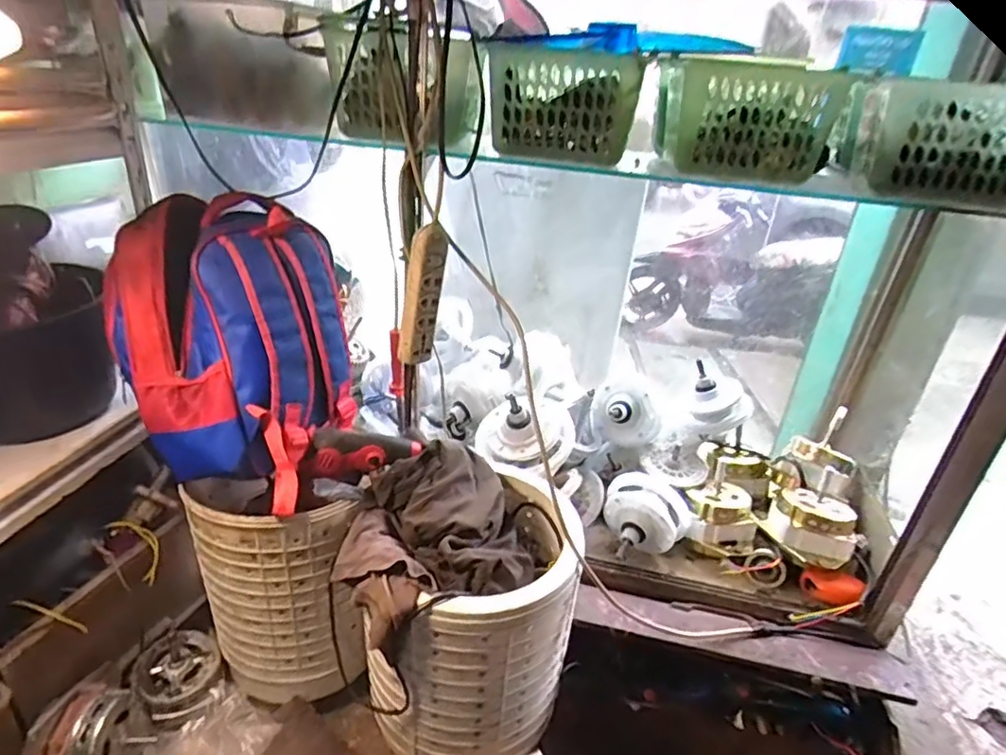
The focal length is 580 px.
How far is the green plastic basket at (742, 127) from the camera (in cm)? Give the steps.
Edge pixels: (657, 102), (839, 116)
Real size ~ 22.7 cm
Size in the image = sqrt((839 - 657)**2 + (116 - 102)**2) = 183 px
Depth = focal length * real size / size in the image = 580 * 22.7 / 183 = 71.9 cm
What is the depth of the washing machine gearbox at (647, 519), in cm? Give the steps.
Edge pixels: (602, 513), (692, 513)
Real size ~ 15.0 cm
Size in the image = 692 - 602 = 90 px
Depth = focal length * real size / size in the image = 580 * 15.0 / 90 = 96.7 cm
